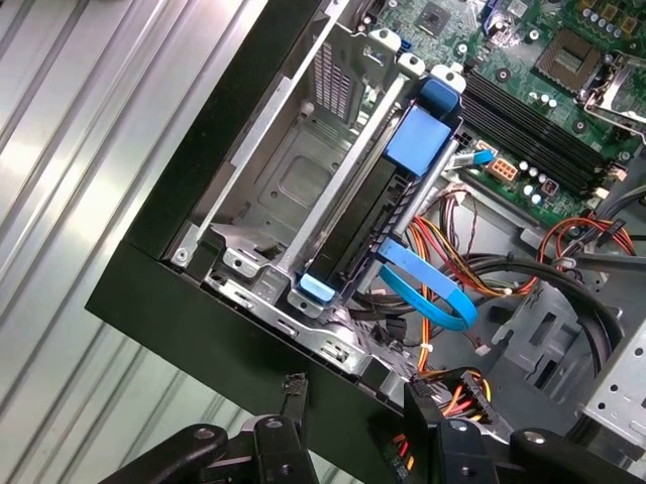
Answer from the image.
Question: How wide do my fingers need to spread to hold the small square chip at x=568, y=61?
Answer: 42 mm.

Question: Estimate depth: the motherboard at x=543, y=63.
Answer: 322 mm.

